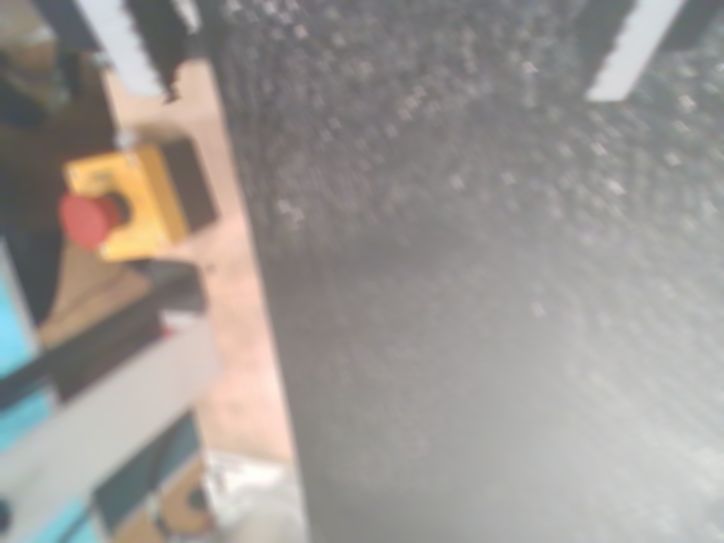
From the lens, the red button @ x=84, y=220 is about 0.442 meters away.
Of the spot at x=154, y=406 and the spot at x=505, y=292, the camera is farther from the spot at x=154, y=406.
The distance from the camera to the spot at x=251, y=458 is 0.602 meters.
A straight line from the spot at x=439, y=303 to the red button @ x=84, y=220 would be 0.238 meters long.
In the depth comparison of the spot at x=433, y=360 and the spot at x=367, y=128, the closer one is the spot at x=367, y=128.
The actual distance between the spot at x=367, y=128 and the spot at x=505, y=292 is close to 0.103 meters.
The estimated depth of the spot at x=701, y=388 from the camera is 0.319 meters.
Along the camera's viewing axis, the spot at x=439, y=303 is 0.357 meters out.
